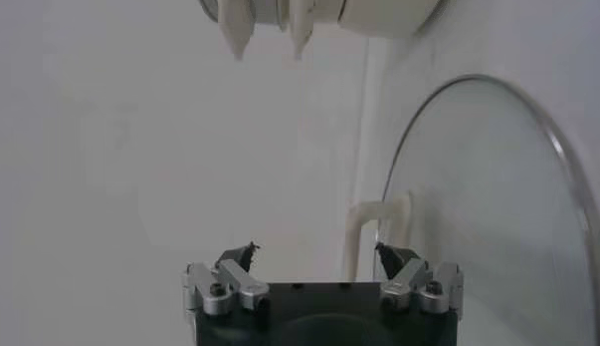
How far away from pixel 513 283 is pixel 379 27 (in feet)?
0.809

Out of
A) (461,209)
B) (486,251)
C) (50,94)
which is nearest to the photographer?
(486,251)

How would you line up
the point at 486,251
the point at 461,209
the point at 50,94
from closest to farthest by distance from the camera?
the point at 486,251
the point at 461,209
the point at 50,94

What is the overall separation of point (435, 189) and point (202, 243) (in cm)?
46.8

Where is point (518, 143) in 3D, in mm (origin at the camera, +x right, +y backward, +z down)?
(127, -191, -17)

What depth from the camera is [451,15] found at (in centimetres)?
28.5

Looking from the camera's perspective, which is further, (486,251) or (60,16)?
(60,16)

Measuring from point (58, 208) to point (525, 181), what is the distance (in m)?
0.700

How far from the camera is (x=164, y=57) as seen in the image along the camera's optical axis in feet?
2.029

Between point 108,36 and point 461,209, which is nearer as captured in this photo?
point 461,209

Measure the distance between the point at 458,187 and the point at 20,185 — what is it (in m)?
0.705

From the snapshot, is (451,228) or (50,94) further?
(50,94)

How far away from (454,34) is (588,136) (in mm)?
164

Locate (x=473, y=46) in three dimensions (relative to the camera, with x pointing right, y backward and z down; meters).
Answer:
(0.129, -0.246, -0.094)

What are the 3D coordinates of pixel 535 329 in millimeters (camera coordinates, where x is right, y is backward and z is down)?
(116, -159, 77)

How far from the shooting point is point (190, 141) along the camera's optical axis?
62.0 centimetres

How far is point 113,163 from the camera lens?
0.603 metres

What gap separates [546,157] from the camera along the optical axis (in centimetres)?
17.0

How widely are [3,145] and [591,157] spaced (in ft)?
2.583

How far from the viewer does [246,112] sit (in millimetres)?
631

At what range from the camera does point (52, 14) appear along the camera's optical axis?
59.3 cm

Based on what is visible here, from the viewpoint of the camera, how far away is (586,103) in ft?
0.489

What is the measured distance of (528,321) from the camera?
164 mm
